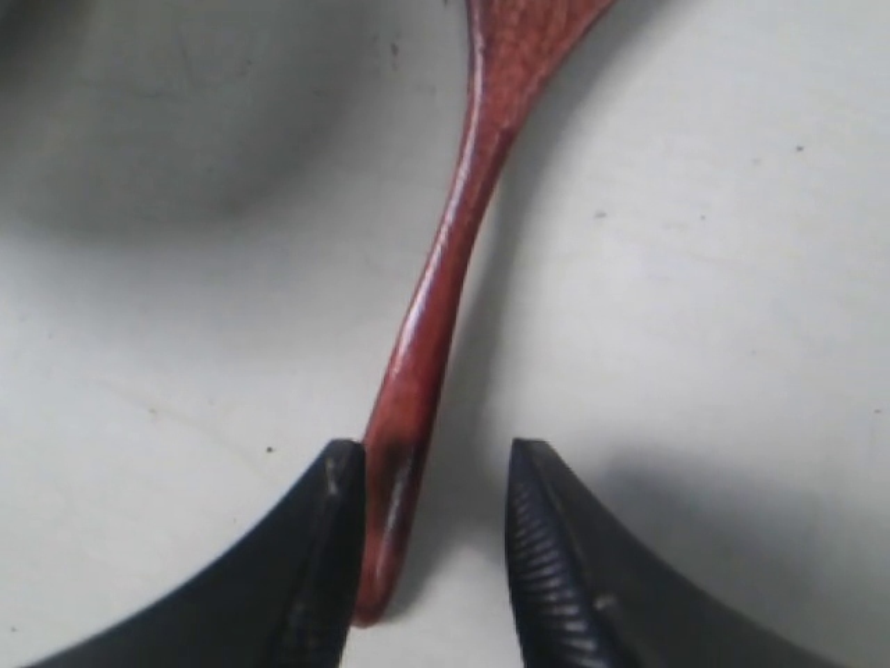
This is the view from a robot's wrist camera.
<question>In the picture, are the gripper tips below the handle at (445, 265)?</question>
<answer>yes</answer>
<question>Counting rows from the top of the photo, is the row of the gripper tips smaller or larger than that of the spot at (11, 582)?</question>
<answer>smaller</answer>
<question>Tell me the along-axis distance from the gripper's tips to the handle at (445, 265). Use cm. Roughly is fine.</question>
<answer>2 centimetres</answer>
